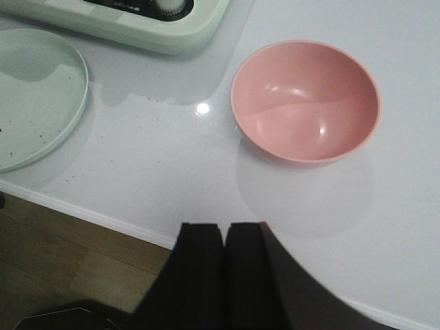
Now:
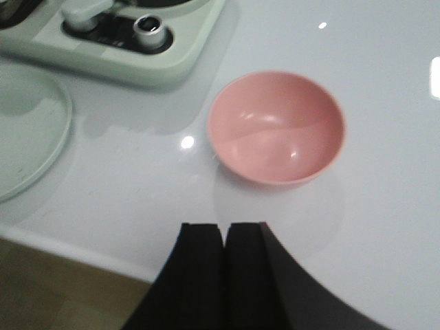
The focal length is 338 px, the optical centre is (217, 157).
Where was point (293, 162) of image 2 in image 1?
[320, 139]
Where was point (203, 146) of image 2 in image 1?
[225, 118]
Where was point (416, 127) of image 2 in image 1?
out of view
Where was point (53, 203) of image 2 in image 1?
[73, 172]
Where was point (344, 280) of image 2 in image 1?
[367, 259]
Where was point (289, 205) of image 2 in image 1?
[312, 182]
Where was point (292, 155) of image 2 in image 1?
[319, 132]
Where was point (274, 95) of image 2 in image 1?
[303, 67]
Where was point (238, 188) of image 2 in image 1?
[260, 163]
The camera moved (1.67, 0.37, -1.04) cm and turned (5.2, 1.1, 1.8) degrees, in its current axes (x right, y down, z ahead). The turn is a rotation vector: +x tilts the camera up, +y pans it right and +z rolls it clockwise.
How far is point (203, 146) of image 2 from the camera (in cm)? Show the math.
Match in image 1: (225, 118)
Lens distortion: small
Corrected for the turn = (225, 118) rotated by (-5.2, -1.1, -1.8) degrees = (218, 149)
Parallax in x = 218 - 203 = 15 px
Pixels from centre = 218 - 217 = 1 px
Depth = (focal length * move right - pixels from centre * move ahead) / parallax = (338 * 1.67 - 1 * (-1.04)) / 15 = (564.46 - (-1.04)) / 15 = 565.5 / 15 = 37.7 cm
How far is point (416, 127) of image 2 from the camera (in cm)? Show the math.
Match in image 1: out of view, so can't triangulate
Depth ~ 39.6 cm
